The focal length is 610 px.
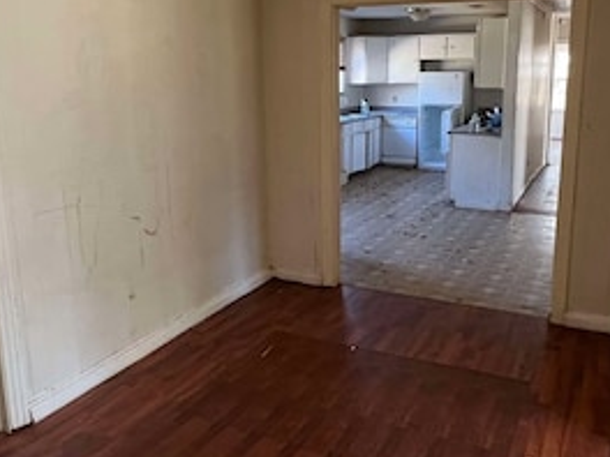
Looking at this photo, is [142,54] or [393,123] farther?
[393,123]

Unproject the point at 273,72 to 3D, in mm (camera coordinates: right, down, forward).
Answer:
(-197, -1063, 4053)

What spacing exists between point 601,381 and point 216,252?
2.29 metres

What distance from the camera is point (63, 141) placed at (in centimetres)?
273

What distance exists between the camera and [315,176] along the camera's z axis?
4.12m

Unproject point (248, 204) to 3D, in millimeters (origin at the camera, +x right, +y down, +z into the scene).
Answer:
(-367, -177, 4138)

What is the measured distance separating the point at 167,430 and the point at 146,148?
139 centimetres

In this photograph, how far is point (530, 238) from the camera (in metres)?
5.32

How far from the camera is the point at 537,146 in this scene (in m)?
7.84

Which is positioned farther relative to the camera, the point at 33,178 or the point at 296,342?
the point at 296,342

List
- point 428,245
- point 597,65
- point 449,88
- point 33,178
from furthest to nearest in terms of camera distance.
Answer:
point 449,88, point 428,245, point 597,65, point 33,178

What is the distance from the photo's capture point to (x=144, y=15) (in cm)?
306

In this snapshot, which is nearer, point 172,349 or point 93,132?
point 93,132

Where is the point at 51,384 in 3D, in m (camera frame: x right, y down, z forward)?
(-1.12, 0.68, 2.85)

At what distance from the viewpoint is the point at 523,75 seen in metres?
6.15

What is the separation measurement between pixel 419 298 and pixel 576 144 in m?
1.42

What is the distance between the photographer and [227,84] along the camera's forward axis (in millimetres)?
3755

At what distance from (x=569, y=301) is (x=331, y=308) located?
1453mm

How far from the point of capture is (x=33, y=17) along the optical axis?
251 centimetres

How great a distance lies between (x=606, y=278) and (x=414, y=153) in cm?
556

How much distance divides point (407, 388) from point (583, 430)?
0.79 m

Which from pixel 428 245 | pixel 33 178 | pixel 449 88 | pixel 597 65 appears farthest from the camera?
pixel 449 88

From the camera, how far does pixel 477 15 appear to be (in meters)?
7.63
